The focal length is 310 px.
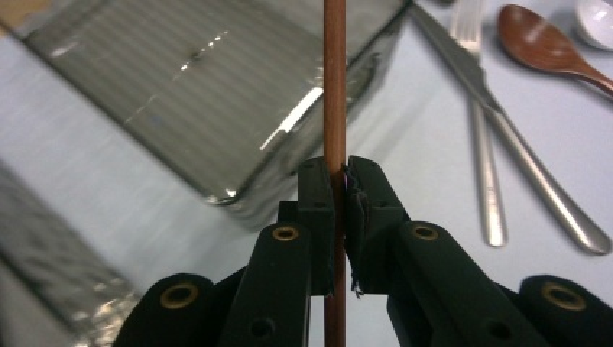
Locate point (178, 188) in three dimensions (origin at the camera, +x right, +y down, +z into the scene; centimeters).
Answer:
(-8.6, 1.0, 21.0)

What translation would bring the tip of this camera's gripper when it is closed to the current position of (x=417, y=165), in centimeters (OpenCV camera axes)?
(6.5, -1.3, 9.9)

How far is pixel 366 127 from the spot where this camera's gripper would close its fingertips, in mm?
121

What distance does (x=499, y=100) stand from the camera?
0.747ft

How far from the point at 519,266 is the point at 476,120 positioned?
98 mm

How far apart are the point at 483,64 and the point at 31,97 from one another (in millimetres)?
347

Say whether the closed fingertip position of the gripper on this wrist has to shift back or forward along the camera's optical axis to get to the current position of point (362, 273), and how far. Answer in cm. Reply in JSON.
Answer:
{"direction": "back", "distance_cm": 3.4}

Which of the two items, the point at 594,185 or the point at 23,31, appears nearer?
the point at 594,185

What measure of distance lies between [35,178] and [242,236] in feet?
0.499

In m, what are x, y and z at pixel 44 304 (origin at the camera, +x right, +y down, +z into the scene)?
(-0.157, 0.078, 0.186)

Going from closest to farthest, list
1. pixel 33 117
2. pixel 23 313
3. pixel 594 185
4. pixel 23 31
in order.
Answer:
pixel 23 313 < pixel 594 185 < pixel 33 117 < pixel 23 31

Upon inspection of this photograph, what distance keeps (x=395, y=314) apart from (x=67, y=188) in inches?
9.12

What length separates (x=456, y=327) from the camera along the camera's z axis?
4.7 cm

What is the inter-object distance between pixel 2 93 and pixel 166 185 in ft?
0.517

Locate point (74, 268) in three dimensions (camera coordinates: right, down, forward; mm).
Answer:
(-144, 58, 192)

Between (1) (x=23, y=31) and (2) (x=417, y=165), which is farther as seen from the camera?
(1) (x=23, y=31)

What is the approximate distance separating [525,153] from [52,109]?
33.9 cm

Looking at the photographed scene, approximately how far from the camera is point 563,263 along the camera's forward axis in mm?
189

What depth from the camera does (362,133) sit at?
0.726ft

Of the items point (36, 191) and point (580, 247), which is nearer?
point (580, 247)

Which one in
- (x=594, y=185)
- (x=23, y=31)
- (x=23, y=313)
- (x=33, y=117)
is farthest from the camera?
(x=23, y=31)

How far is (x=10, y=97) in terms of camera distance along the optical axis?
238mm

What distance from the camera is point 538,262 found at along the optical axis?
190mm

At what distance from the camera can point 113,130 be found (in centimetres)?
22.6

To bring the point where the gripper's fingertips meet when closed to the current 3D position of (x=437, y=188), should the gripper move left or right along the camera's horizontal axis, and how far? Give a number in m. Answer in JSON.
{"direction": "right", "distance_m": 0.077}

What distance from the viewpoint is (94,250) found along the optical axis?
7.77 inches

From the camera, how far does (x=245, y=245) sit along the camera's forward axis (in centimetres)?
19.7
